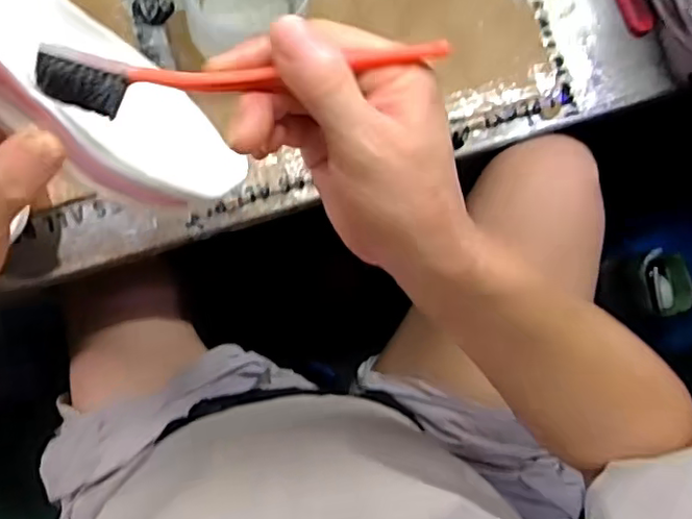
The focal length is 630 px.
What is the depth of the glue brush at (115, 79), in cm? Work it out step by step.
Edge pixels: (36, 58), (445, 55)
True size across the view ≈ 16.9 cm
Apparent size = √((445 - 36)² + (58 - 55)²) = 409 px
Distance = focal length × true size / apparent size = 630 × 16.9 / 409 = 26.0 cm
